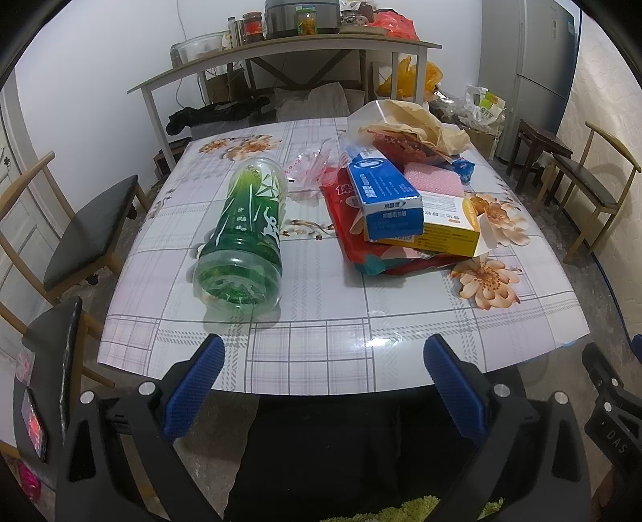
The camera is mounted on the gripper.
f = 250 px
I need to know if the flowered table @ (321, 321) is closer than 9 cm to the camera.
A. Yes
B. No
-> B.
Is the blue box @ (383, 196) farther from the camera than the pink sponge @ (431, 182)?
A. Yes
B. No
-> B.
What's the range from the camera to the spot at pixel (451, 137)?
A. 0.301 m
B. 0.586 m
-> A.
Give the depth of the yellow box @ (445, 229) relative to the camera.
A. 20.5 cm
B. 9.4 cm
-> A.
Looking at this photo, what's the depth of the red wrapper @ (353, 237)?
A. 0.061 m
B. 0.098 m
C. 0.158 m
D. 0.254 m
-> D.
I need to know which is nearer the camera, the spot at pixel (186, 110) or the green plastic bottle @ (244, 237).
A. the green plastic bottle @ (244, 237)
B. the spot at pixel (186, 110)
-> A.
